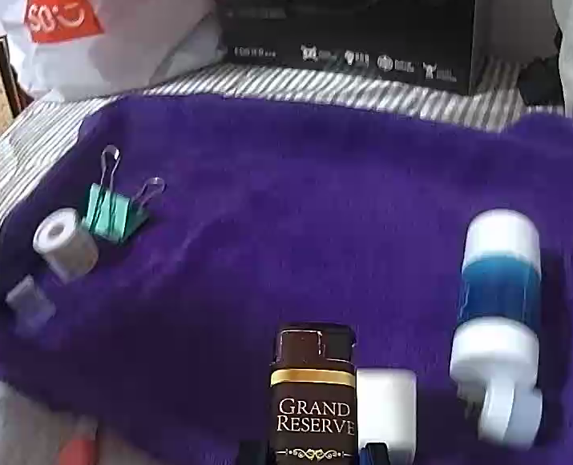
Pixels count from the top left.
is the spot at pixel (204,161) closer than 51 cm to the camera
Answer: yes
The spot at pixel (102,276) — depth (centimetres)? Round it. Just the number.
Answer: 27
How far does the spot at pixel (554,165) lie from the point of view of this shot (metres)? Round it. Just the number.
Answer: 0.24
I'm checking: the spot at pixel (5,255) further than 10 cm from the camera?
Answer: yes
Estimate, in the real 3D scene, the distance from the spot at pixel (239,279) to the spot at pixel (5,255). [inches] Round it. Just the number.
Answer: 6
